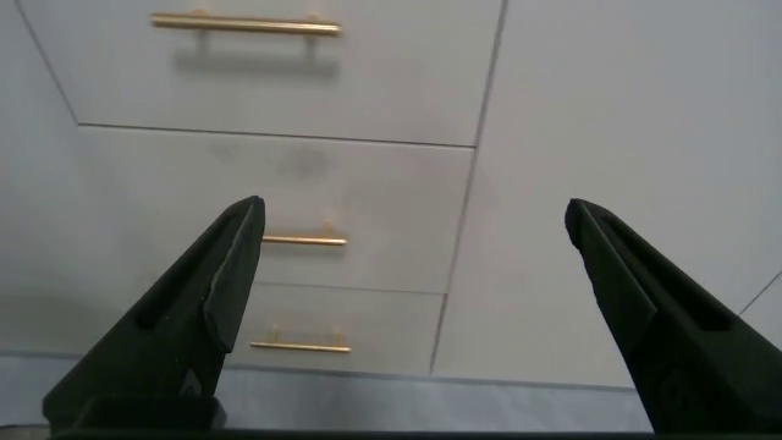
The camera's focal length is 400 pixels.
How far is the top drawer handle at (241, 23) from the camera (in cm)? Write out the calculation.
Physical size ≈ 14.3 cm
Edges: (151, 19), (341, 29)
Apparent size = √((341 - 151)² + (29 - 19)²) = 190 px
Depth = focal length × physical size / apparent size = 400 × 14.3 / 190 = 30.1 cm
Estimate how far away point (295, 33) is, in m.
0.305
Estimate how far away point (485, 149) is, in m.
0.401
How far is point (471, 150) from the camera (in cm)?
40.2
